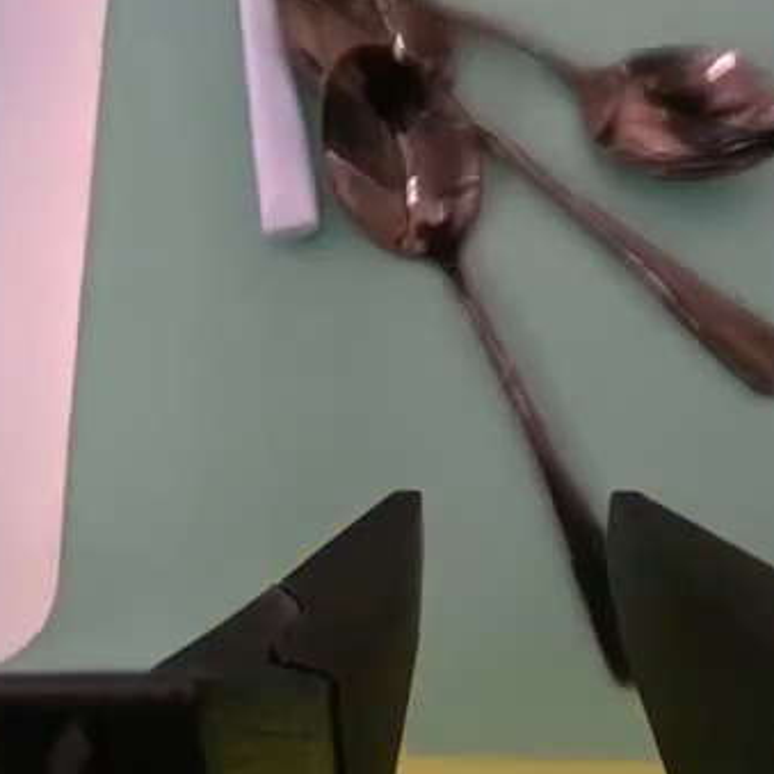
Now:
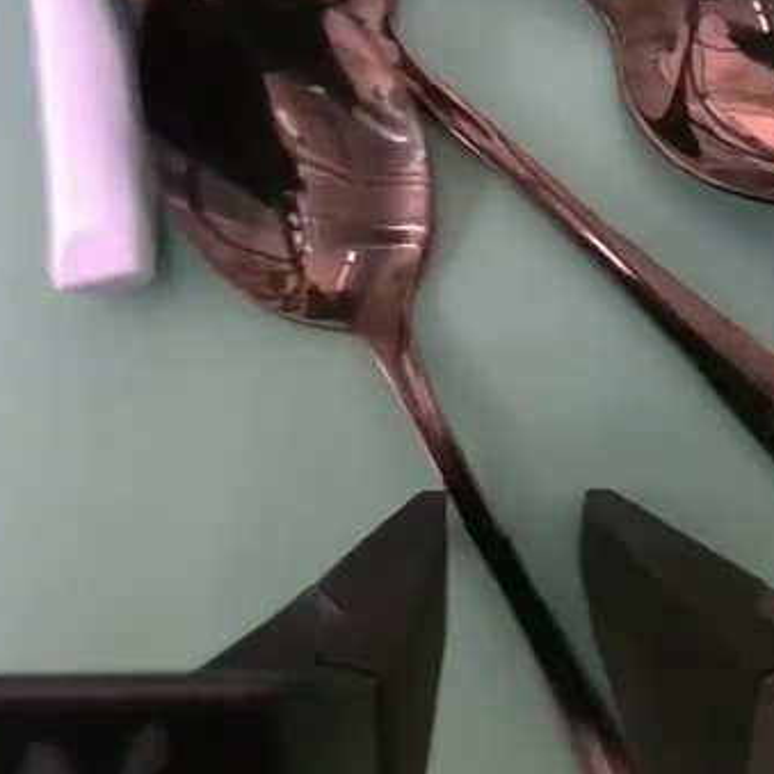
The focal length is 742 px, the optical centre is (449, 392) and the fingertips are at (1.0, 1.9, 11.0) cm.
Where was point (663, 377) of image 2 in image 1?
[613, 286]
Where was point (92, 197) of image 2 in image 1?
[282, 179]
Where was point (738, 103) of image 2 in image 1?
[639, 135]
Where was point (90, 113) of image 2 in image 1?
[281, 136]
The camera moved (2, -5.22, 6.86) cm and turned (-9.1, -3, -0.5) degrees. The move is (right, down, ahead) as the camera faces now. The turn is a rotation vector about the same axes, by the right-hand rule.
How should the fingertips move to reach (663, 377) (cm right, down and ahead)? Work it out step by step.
Match in image 1: (613, 286)
Lens distortion: small
Without the rotation = (613, 286) rotated by (9.1, 3, 0.5) degrees = (663, 161)
Parallax in y = 161 - 377 = -216 px
Pixels from centre = 161 - 392 = -231 px
Depth = (focal length * move down - pixels from centre * move ahead) / parallax = (742 * (-5.22) - (-231) * 6.86) / (-216) = (-3873.24 - (-1584.66)) / (-216) = -2288.58 / (-216) = 10.6 cm
Right of the camera = (x - centre x) * depth / focal length = (663 - 449) * 10.6 / 742 = 3.1 cm
Down from the camera = (y - centre y) * depth / focal length = (377 - 392) * 10.6 / 742 = -0.2 cm
From the fingertips = (right, down, depth) - fingertips = (3.1, -0.2, 10.6) - (1.0, 1.9, 11.0) = (2.1, -2.1, -0.4) cm
Between the fingers? no
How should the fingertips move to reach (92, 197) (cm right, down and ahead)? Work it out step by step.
Match in image 1: (282, 179)
Lens distortion: small
Without the rotation = (282, 179) rotated by (9.1, 3, 0.5) degrees = (316, 46)
Parallax in x = 316 - 92 = 224 px
Pixels from centre = 316 - 449 = -133 px
Depth = (focal length * move right - pixels from centre * move ahead) / parallax = (742 * 2 - (-133) * 6.86) / 224 = (1484 - (-912.38)) / 224 = 2396.38 / 224 = 10.7 cm
Right of the camera = (x - centre x) * depth / focal length = (92 - 449) * 10.7 / 742 = -5.1 cm
Down from the camera = (y - centre y) * depth / focal length = (197 - 392) * 10.7 / 742 = -2.8 cm
From the fingertips = (right, down, depth) - fingertips = (-5.1, -2.8, 10.7) - (1.0, 1.9, 11.0) = (-6.1, -4.7, -0.3) cm
Between the fingers? no
